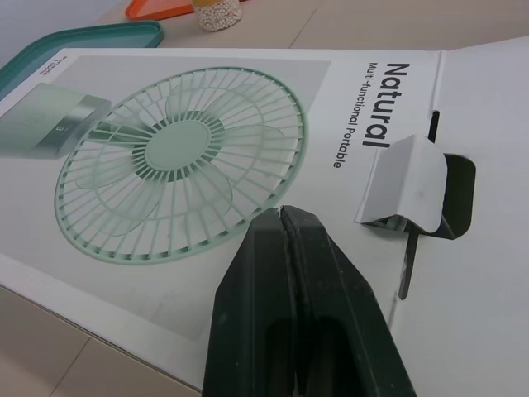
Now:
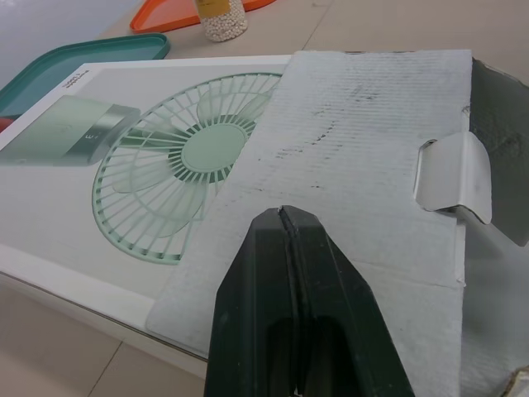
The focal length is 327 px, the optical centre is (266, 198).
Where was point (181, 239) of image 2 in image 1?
[133, 238]
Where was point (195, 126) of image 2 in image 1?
[162, 122]
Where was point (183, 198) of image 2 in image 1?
[141, 196]
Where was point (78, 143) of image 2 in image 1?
[49, 135]
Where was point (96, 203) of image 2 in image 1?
[58, 198]
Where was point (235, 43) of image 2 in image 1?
[227, 33]
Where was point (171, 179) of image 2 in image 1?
[132, 176]
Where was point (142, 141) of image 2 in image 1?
[109, 136]
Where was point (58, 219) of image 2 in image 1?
[19, 213]
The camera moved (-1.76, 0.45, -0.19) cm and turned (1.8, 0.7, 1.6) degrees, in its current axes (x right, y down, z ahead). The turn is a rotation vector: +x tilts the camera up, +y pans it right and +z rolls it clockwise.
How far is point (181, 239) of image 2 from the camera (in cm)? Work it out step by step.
Match in image 1: (133, 238)
Lens distortion: small
Corrected for the turn = (133, 238) rotated by (-1.8, -0.7, -1.6) degrees = (129, 252)
Shift in x = 129 - 181 = -52 px
Pixels from centre = 129 - 266 = -137 px
Depth = (focal length * move right - pixels from centre * move ahead) / shift = (327 * (-1.76) - (-137) * (-0.19)) / (-52) = (-575.52 - 26.03) / (-52) = -601.55 / (-52) = 11.6 cm
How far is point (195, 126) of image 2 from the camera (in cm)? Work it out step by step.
Match in image 1: (162, 122)
Lens distortion: small
Corrected for the turn = (162, 122) rotated by (-1.8, -0.7, -1.6) degrees = (156, 135)
Shift in x = 156 - 195 = -39 px
Pixels from centre = 156 - 266 = -110 px
Depth = (focal length * move right - pixels from centre * move ahead) / shift = (327 * (-1.76) - (-110) * (-0.19)) / (-39) = (-575.52 - 20.9) / (-39) = -596.42 / (-39) = 15.3 cm
